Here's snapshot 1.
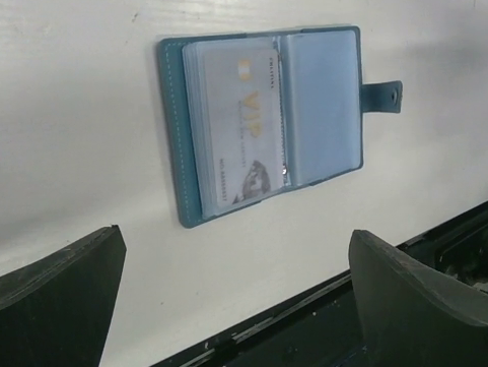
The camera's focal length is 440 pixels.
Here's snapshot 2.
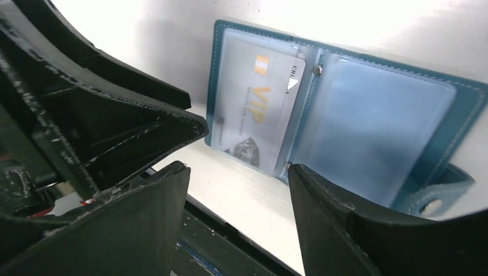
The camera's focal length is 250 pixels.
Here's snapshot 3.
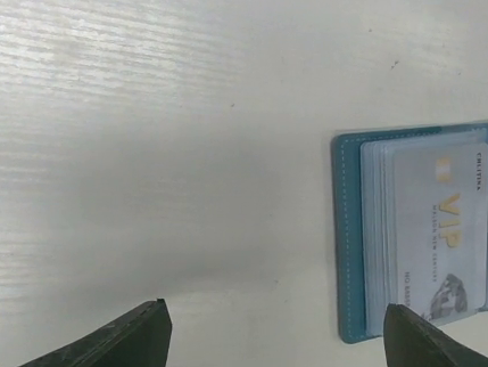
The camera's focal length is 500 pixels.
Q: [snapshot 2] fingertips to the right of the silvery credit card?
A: no
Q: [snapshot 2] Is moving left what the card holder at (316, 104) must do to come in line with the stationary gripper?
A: yes
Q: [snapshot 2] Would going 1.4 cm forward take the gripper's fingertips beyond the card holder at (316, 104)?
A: no
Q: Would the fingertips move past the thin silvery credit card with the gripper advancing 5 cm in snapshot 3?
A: no
